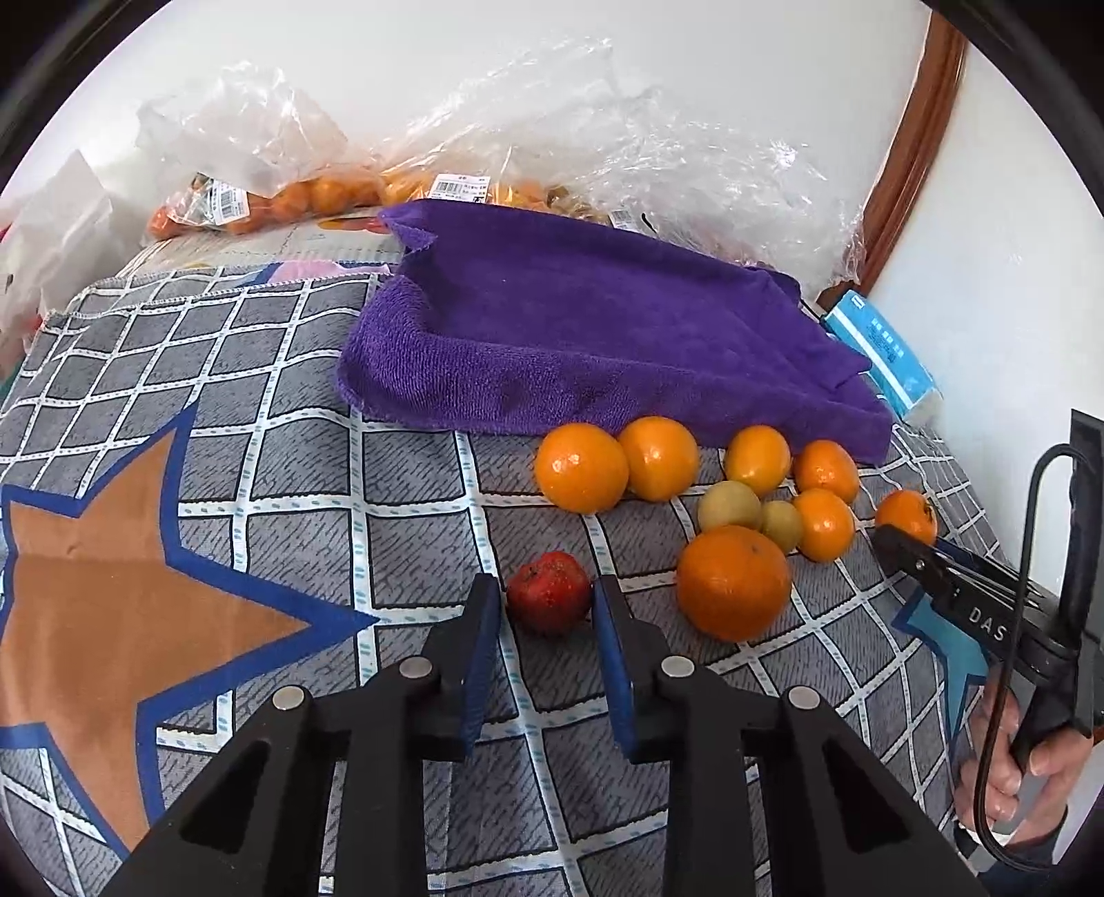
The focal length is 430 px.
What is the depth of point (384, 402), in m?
0.147
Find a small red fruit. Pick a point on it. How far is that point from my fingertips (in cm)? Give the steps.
Where the fingertips would meet: at (543, 589), depth ≈ 13.1 cm
Small red fruit: at (550, 592), depth ≈ 11.3 cm
Forward = object depth − fingertip depth = 11.3 − 13.1 = -1.8 cm
Right of the fingertips ≈ 0.2 cm
Down from the fingertips ≈ -0.4 cm
Total distance = √(forward² + right² + down²) = √((-1.8)² + 0.2² + (-0.4)²) = 1.9 cm
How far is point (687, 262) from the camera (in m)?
0.327
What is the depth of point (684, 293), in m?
0.318
